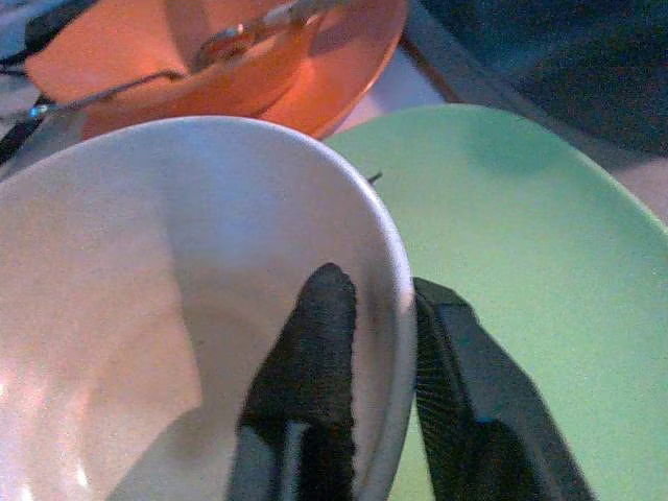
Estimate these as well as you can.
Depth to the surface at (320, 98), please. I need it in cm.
23.5 cm
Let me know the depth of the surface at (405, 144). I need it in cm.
18.9 cm
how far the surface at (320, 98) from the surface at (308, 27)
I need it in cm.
4.7 cm
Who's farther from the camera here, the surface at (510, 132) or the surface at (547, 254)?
the surface at (510, 132)
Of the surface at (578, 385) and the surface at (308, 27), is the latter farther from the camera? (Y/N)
Y
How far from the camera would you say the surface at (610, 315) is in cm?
12.6 cm
